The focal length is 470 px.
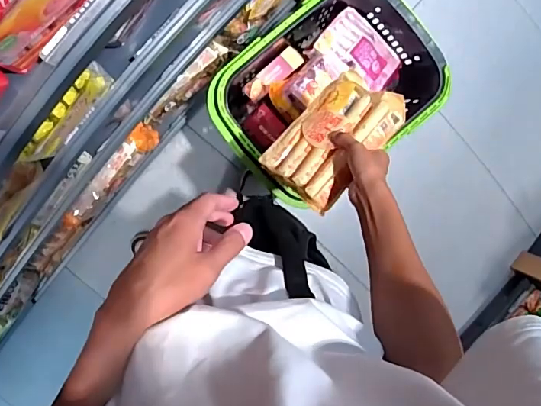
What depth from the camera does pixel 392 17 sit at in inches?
40.92

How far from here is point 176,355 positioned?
33.0 cm

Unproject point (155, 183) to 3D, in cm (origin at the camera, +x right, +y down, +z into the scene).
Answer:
(-35.3, -6.4, 142.5)

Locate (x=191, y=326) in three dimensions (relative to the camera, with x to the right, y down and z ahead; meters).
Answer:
(-0.056, 0.090, 0.331)

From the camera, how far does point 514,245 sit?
161.2cm

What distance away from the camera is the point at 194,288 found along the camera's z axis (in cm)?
34.7

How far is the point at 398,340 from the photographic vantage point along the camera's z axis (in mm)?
434

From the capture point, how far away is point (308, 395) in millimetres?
278

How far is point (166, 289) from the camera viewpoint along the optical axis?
0.333 meters

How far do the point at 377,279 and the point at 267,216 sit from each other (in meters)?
0.193

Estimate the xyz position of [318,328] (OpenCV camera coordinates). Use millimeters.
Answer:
(40, 100, 368)

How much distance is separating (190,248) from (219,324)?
65 millimetres

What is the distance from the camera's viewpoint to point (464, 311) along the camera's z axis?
1.677m

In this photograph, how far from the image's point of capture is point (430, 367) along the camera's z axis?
16.04 inches
